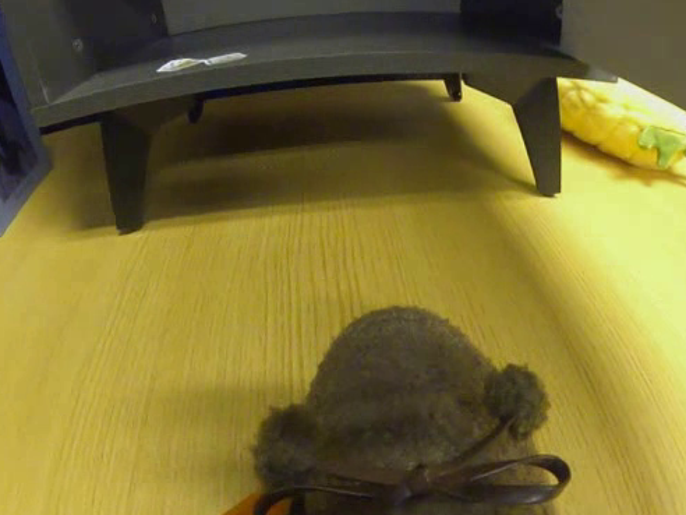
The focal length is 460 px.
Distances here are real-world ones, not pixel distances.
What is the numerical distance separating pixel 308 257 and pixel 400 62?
0.141m

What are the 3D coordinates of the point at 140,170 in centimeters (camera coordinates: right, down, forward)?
(-15.0, -7.6, 31.4)

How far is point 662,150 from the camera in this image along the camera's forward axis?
12.66 inches

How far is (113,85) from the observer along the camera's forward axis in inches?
9.06

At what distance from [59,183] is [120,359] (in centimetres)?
31.9

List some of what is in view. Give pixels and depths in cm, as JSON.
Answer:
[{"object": "brown fuzzy shoe", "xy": [407, 437], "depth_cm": 11.3}, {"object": "yellow pineapple plush", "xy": [630, 123], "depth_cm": 33.1}, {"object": "worktop", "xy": [53, 384], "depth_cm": 19.9}]

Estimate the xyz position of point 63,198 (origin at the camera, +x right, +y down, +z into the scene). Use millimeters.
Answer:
(-272, -71, 386)

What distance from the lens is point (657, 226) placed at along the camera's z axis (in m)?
0.284

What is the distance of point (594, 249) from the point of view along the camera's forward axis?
264mm

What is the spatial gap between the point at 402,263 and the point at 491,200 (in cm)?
10.6

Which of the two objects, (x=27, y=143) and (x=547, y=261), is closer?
(x=547, y=261)

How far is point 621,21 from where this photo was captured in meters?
0.179

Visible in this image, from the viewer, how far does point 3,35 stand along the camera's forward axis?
1.043 feet

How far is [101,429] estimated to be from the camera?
176 mm

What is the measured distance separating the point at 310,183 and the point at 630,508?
0.322 metres

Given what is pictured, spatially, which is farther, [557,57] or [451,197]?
[451,197]

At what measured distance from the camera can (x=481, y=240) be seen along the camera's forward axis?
0.278 meters

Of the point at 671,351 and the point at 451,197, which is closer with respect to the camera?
the point at 671,351
